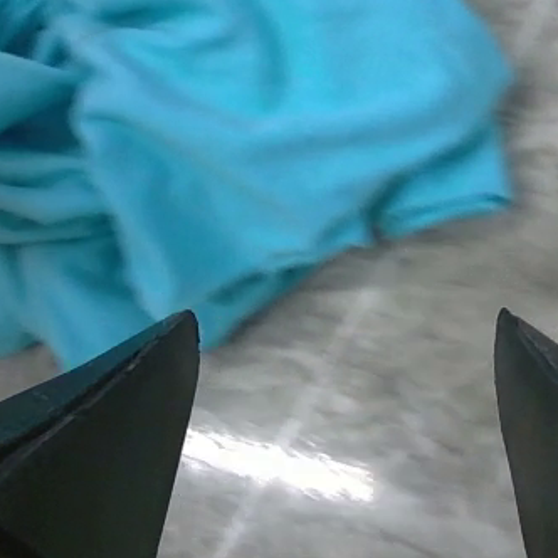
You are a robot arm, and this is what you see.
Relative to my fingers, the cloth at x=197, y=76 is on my left.
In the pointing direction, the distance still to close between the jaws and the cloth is 8cm.
